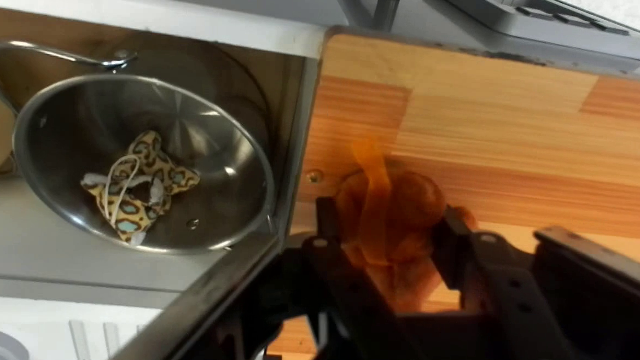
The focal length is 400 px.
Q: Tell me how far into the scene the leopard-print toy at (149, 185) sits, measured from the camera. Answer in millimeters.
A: Roughly 238 mm.
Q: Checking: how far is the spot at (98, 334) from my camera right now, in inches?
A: 8.6 in, roughly.
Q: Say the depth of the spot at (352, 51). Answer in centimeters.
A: 13.3 cm or so.
